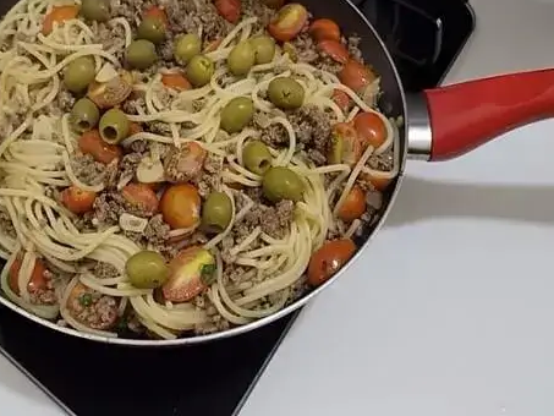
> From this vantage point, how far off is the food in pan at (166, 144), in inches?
The food in pan at (166, 144) sits about 28.4 in away.
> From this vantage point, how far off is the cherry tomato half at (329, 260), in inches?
The cherry tomato half at (329, 260) sits about 26.8 in away.
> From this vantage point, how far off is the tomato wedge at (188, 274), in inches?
The tomato wedge at (188, 274) sits about 26.6 in away.
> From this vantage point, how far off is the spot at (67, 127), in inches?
The spot at (67, 127) sits about 28.9 in away.
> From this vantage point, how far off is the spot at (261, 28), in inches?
The spot at (261, 28) sits about 30.8 in away.
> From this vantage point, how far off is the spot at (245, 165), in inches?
The spot at (245, 165) sits about 28.2 in away.
